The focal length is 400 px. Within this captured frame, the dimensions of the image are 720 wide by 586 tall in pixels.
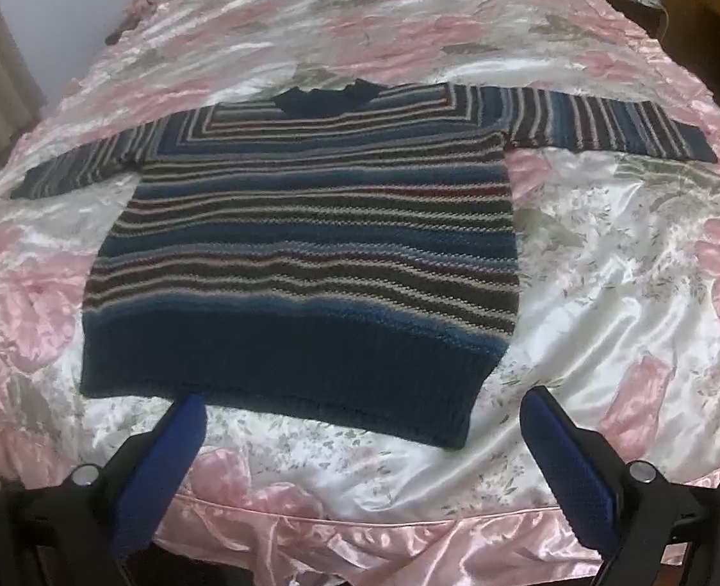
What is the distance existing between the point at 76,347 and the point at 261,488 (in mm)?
274

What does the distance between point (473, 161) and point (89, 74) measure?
1.15 m

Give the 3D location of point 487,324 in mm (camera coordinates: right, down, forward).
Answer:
(110, 28, 326)

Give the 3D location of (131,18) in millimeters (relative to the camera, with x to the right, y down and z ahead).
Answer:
(-1201, -1412, 1411)

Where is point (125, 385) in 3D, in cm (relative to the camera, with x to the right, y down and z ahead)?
(-23.6, 9.5, 33.7)

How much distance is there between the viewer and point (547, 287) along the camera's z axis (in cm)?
33.6

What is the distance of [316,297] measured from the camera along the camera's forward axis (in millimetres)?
365

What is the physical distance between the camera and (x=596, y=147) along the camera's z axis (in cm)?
42.5

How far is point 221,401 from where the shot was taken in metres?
0.33

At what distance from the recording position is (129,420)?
0.32 m

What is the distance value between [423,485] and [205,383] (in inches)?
8.17

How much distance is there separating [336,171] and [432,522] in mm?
400

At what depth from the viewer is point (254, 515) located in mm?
279

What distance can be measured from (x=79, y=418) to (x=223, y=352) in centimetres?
19.4

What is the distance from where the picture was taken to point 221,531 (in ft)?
0.94

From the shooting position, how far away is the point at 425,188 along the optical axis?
1.404ft

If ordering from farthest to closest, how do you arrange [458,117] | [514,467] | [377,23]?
[377,23]
[458,117]
[514,467]

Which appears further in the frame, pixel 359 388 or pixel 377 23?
pixel 377 23

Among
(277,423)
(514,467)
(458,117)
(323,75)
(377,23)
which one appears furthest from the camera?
(377,23)

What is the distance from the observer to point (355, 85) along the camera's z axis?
610 mm

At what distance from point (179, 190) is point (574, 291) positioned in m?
0.50

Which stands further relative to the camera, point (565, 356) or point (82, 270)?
point (82, 270)
